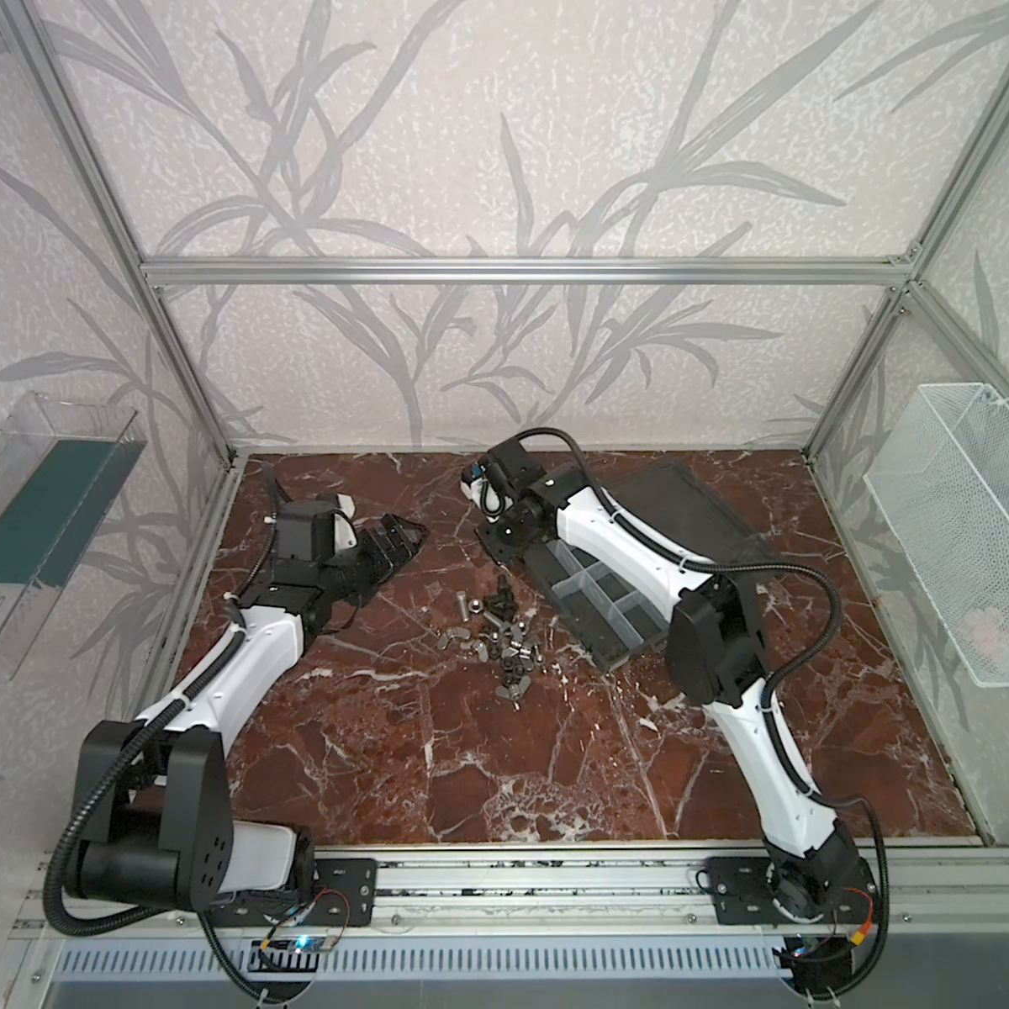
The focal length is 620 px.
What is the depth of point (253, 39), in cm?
75.4
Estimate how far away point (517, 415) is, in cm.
122.4
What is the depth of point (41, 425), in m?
0.790
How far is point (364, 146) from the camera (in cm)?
85.3
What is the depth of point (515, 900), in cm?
75.6
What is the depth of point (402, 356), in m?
1.120
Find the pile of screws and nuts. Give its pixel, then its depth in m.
(494, 634), 0.969 m
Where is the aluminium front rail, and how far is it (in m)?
(409, 895), 0.766 m
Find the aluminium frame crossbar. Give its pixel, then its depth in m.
(190, 268), 0.962 m
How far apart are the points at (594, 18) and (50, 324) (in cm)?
78.0
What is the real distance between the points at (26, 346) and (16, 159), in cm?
22.2
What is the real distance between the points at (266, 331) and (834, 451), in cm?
109.4
